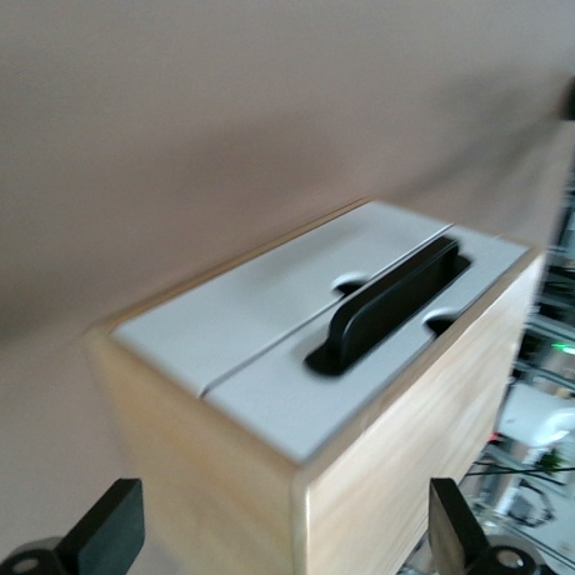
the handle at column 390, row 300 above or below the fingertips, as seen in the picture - Above
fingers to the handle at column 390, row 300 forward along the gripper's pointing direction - 17.5 cm
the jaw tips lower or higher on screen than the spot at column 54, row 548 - Higher
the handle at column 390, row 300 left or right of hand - Right
